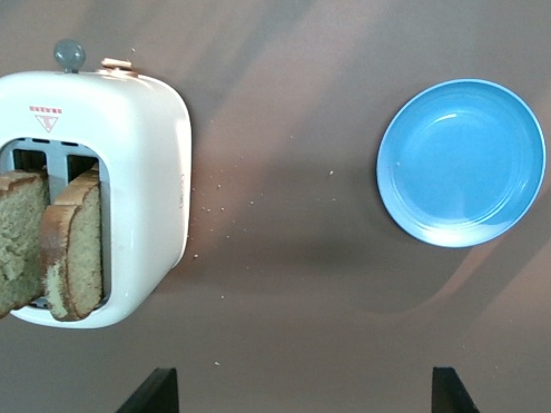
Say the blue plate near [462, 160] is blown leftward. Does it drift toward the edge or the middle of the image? the middle
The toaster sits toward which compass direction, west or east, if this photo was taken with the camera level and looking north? west
